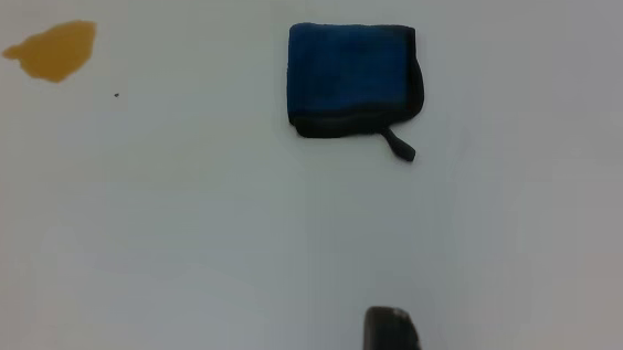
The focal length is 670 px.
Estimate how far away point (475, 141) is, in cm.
56.2
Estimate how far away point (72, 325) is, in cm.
48.8
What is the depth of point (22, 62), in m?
0.61
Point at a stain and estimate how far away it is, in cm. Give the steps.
Pixel: (52, 54)
Opposite edges: (22, 68), (94, 38)
Size in the image = √((94 - 22)² + (68 - 38)²) = 78 px
Physical size ≈ 7.0 cm
Distance = focal length × physical size / size in the image = 670 × 7.0 / 78 = 60.1 cm
